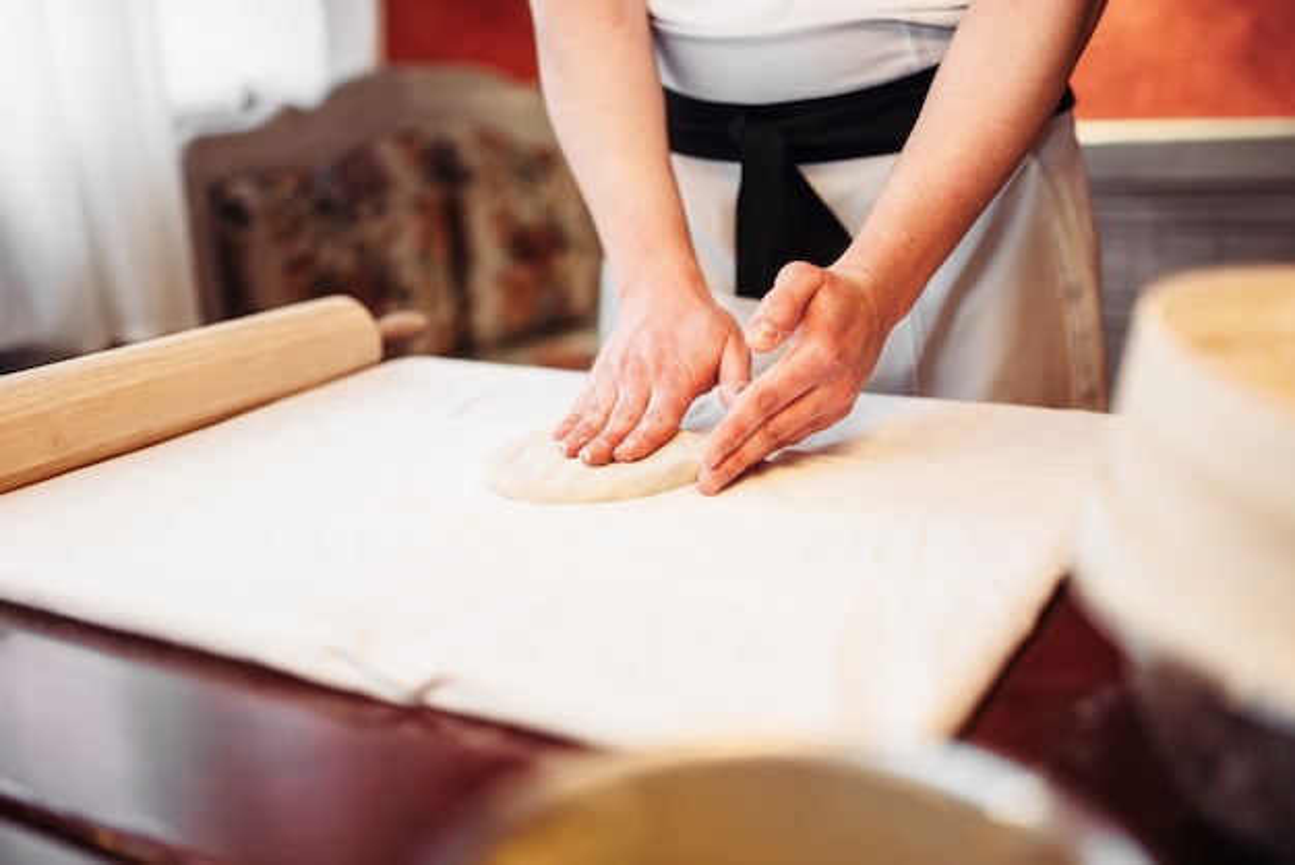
depth offset the chair backrest near (400, 207) relative to the dough near (584, 481) (m):
1.4
depth offset the surface at (363, 212) relative to the surface at (423, 727) (m):
1.5
depth offset the surface at (458, 243) relative to the surface at (377, 679) (m):
1.7
true distance the dough near (584, 481) to the chair backrest near (400, 207) (m):
1.4
the surface at (423, 727) → the surface at (458, 243) length (m):
1.8
distance the surface at (377, 679) to the surface at (363, 212) (m):
1.6
